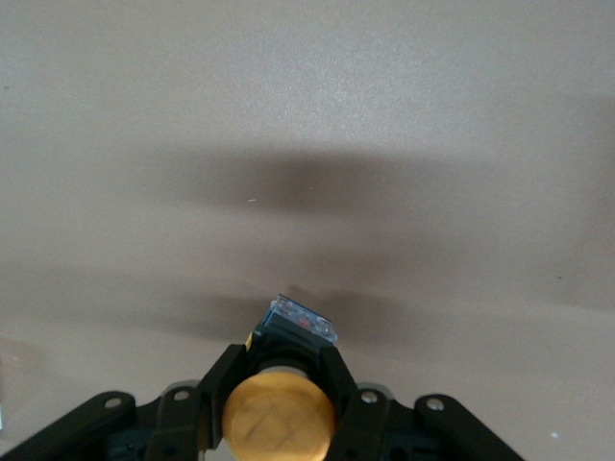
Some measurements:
Which is the more faraway one, the yellow button @ (280, 419) or the spot at pixel (107, 140)?
a) the yellow button @ (280, 419)
b) the spot at pixel (107, 140)
Answer: b
Depth reading at the spot at pixel (387, 431)?
a) 0.227 m
b) 0.049 m
c) 0.105 m
d) 0.023 m
Answer: c
What depth does the camera see the spot at pixel (190, 123) at?
a) 0.199 m
b) 0.354 m
Answer: a
So how far is the yellow button @ (280, 419) from the spot at pixel (190, 123)?
a) 0.325 m
b) 0.693 m
c) 0.152 m
d) 1.479 m
Answer: c
Can you estimate how far the spot at pixel (320, 71) is from the spot at pixel (260, 370)?
a) 0.145 m
b) 0.052 m
c) 0.032 m
d) 0.087 m
Answer: a
Depth estimate for the spot at pixel (436, 423), please.
a) 0.024 m
b) 0.101 m
c) 0.012 m
d) 0.049 m
Answer: b
Measure how far the spot at pixel (107, 140) and the spot at pixel (436, 423) are from each other.
a) 0.307 m
b) 0.207 m
Answer: b
Has the spot at pixel (320, 71) got more than 0.09 m of space between it and the camera?
a) Yes
b) No
Answer: a
